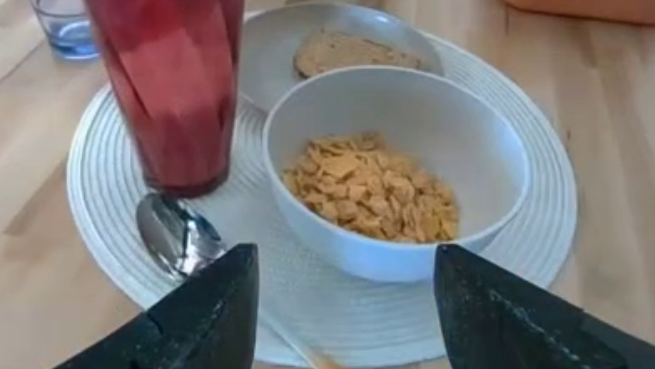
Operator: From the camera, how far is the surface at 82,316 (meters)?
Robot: 0.295 m
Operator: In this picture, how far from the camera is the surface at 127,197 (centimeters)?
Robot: 35.4 cm
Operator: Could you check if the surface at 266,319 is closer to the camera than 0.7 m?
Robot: yes
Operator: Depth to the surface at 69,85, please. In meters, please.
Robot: 0.431 m
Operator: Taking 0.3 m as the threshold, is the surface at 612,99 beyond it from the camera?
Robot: yes
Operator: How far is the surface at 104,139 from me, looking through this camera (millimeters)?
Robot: 389 mm
